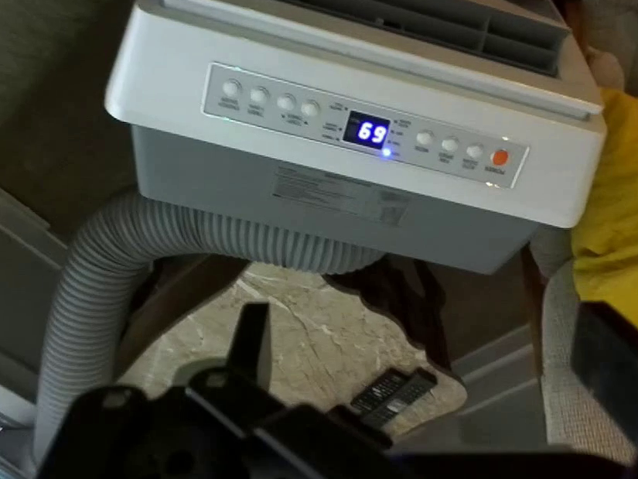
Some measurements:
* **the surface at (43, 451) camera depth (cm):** 112.5
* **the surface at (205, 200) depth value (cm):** 64.4
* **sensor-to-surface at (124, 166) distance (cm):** 158.6
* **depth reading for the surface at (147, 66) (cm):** 51.2
